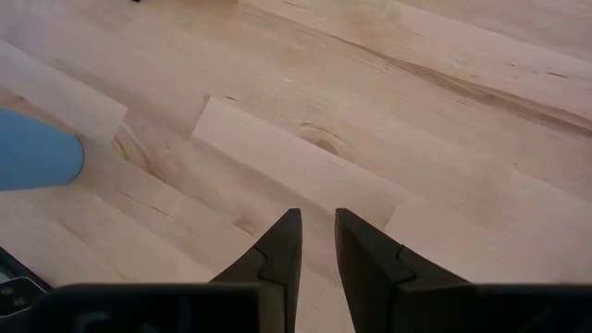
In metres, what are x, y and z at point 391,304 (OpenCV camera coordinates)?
(0.020, 0.029, 0.062)

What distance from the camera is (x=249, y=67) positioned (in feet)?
0.901

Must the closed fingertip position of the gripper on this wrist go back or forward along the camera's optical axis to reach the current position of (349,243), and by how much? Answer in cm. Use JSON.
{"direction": "back", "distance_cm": 2.0}

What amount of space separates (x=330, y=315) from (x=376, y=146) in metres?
0.138

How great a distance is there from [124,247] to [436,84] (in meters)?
0.312

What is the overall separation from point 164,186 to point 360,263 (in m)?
0.245

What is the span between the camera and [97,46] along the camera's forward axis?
0.320m

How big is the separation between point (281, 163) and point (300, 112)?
47 mm

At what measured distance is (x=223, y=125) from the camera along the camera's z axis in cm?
27.4

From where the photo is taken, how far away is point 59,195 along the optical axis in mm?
309

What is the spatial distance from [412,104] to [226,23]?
188 millimetres

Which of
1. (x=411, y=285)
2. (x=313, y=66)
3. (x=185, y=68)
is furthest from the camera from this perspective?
(x=185, y=68)

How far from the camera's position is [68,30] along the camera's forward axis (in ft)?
1.092

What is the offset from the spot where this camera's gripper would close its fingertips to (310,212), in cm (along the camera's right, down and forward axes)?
(0.3, 1.8, 13.7)

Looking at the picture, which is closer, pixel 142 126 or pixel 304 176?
pixel 304 176

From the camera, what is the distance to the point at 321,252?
240 mm

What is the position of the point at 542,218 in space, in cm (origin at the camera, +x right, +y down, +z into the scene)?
(17.4, 3.5, 20.8)

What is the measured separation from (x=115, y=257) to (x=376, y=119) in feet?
0.891

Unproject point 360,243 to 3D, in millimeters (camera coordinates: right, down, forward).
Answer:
(17, 20, 79)

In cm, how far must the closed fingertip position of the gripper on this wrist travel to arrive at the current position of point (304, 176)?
14.2

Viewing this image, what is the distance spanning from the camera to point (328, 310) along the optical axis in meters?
0.234

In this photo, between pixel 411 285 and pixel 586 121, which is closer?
pixel 411 285

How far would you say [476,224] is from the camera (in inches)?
8.53

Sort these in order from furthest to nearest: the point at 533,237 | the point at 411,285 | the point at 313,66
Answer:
the point at 313,66, the point at 533,237, the point at 411,285

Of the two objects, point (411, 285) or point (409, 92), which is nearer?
point (411, 285)

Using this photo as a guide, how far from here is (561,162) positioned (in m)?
0.209

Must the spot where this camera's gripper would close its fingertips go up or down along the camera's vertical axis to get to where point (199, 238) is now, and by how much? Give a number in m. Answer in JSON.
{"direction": "down", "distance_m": 0.044}
